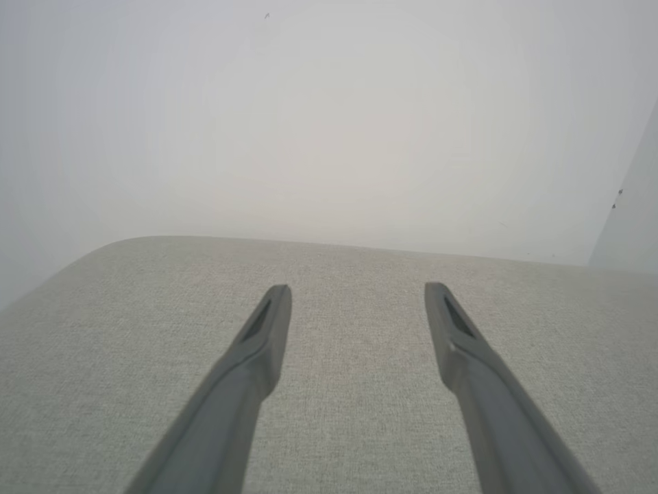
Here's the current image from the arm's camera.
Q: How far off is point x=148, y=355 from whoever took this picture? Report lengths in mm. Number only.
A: 305
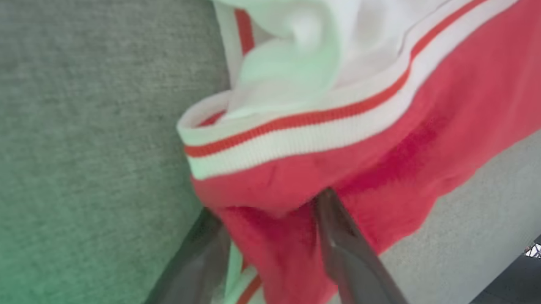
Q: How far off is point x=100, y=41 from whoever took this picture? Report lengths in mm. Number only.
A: 65
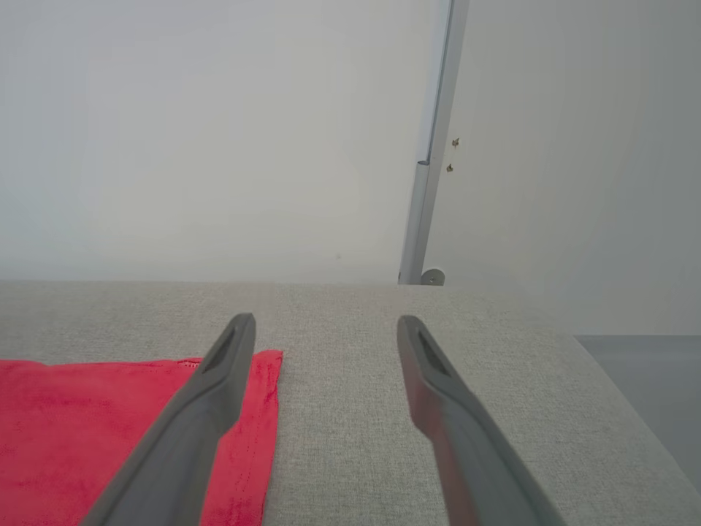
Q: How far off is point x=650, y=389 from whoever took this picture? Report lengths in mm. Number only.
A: 834
